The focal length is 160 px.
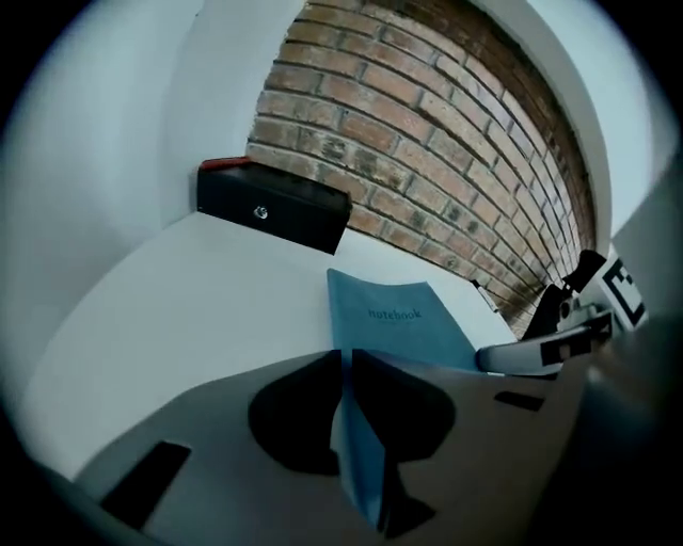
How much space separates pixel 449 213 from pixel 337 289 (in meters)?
0.374

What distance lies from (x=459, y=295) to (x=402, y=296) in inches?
10.83

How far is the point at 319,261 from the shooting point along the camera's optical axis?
0.233 meters

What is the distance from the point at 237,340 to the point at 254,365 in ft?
0.080

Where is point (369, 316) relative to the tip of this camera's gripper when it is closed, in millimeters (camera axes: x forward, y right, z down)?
(37, 17, -11)

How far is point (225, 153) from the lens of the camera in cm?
22.3

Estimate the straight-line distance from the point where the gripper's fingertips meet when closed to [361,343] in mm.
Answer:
21

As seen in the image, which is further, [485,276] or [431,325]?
[485,276]

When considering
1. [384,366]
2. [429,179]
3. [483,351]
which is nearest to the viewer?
[384,366]

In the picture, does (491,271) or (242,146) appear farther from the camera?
(491,271)

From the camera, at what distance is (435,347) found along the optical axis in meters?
0.144

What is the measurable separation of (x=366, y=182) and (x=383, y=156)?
0.067 meters

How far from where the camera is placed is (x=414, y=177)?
309 mm

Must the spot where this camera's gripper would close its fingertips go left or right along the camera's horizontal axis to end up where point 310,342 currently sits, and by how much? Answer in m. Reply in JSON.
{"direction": "left", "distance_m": 0.038}

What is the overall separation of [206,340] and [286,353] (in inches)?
2.57

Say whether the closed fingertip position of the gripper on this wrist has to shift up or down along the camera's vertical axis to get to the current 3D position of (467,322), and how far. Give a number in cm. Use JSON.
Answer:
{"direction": "down", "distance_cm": 5.2}

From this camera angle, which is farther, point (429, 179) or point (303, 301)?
point (429, 179)

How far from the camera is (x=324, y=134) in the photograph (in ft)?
0.859

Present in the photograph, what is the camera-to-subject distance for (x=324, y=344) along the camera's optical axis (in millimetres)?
139

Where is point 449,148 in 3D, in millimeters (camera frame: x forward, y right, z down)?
(265, 233, -268)

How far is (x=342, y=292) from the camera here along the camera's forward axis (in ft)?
0.509

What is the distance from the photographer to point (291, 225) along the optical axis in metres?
0.227

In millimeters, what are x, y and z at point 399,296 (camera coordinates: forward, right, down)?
(185, 67, 31)

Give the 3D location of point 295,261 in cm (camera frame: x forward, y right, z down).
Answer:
(21.1, -6.5, -1.2)

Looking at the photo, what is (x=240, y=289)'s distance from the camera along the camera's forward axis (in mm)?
146

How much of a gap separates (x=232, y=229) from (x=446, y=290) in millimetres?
441

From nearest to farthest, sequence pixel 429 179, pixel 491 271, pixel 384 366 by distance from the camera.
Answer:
pixel 384 366
pixel 429 179
pixel 491 271
